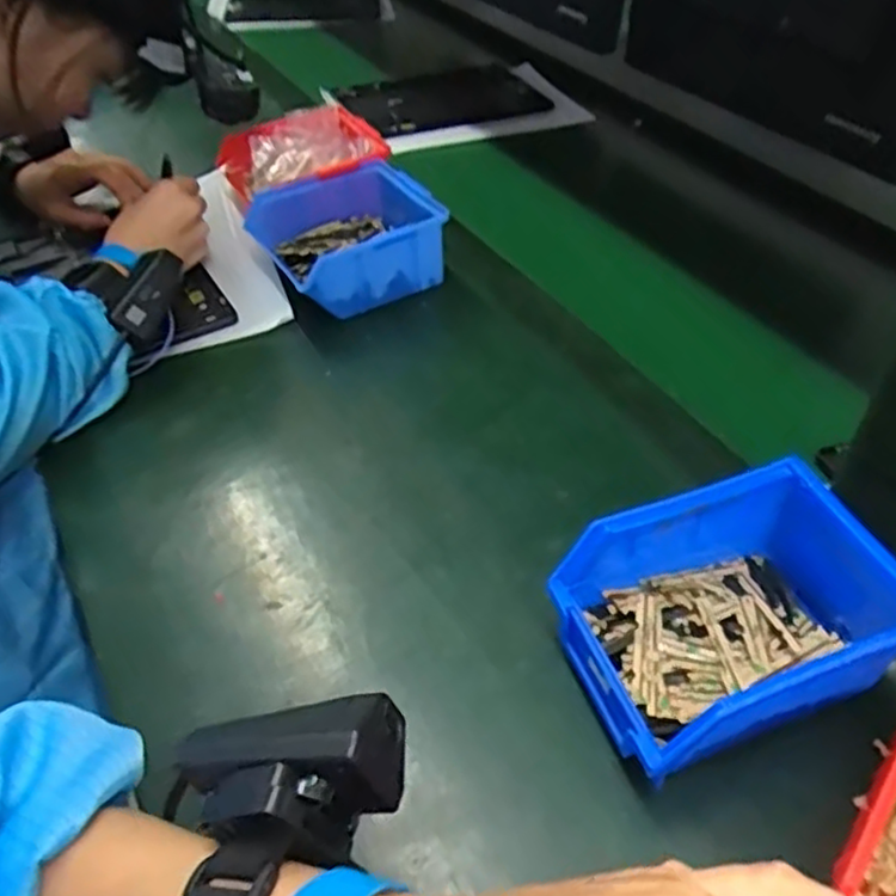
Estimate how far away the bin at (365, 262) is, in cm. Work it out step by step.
Edge pixels: (278, 269), (447, 208)
Physical span ≈ 15.0 cm
Span in the image = sqrt((447 - 278)^2 + (269 - 208)^2) = 180 px
Focal length ≈ 790 px
Depth = focal length * physical span / span in the image = 790 * 15.0 / 180 = 65.8 cm
